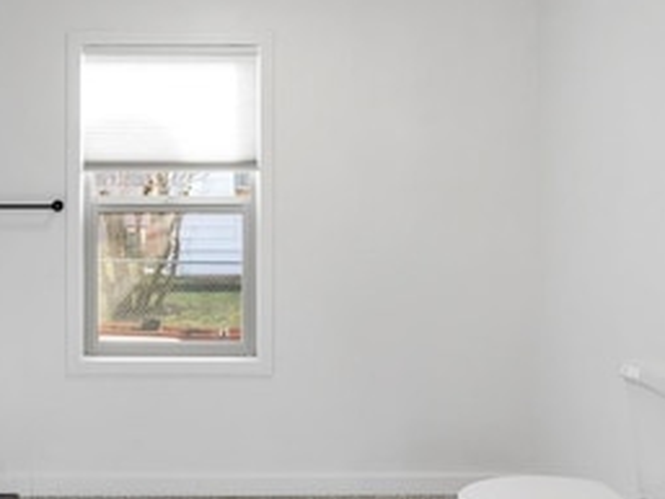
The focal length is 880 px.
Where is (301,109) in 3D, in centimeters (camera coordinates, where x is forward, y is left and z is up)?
(375, 14, 60)

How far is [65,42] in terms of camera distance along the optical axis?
3613mm

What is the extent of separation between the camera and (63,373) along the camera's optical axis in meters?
3.69

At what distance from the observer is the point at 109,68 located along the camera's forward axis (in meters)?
3.73

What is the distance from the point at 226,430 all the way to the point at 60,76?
5.53 feet

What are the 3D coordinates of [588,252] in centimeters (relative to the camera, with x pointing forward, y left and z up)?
(340, -94, 0)

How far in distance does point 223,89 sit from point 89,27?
64 cm

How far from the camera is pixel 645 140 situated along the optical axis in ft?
9.61

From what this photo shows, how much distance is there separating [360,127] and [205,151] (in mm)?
681

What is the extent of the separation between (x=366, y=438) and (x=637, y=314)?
4.44 feet

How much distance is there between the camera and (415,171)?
3827 millimetres

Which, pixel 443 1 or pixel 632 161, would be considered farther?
pixel 443 1

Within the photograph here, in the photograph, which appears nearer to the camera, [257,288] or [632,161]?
[632,161]

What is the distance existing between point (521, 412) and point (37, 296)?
2135 mm

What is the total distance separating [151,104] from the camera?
12.3 ft

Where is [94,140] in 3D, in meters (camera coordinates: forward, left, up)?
(3.74, 1.05, 0.48)

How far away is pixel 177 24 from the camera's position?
3.67 m

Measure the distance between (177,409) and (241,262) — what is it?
698mm

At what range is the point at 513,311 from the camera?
3.90 meters

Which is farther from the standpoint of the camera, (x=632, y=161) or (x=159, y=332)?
(x=159, y=332)

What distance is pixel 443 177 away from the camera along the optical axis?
3.84 metres
